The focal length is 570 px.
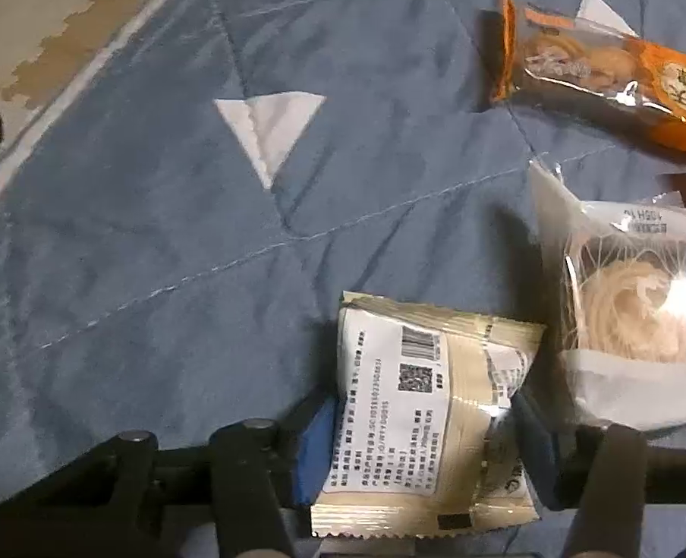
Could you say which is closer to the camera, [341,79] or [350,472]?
[350,472]

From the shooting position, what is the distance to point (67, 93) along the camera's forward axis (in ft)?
0.661

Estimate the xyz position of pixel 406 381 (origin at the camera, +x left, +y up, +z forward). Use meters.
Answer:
(-0.015, -0.025, 0.136)

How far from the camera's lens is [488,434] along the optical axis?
0.439 ft

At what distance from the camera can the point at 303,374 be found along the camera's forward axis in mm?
160

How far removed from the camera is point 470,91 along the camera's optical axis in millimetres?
210

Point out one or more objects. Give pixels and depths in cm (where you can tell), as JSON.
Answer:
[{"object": "blue quilt", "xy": [143, 185], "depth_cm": 17.8}, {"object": "clear-wrapped pastry", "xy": [636, 314]}, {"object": "cream packet", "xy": [431, 420], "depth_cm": 13.4}]

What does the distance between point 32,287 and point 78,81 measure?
0.306ft

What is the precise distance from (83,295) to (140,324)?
2.2cm

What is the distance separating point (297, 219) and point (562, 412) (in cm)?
10.0

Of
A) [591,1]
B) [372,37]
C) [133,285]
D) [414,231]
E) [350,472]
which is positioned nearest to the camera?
[350,472]

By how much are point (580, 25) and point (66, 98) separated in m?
0.215

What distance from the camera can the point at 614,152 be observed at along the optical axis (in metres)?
0.212

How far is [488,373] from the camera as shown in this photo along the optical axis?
0.459ft

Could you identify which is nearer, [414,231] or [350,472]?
[350,472]

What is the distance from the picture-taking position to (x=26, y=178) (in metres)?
0.181

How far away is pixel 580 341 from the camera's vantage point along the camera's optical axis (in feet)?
0.489

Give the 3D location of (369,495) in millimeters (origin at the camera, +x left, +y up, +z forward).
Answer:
(-5, -53, 131)
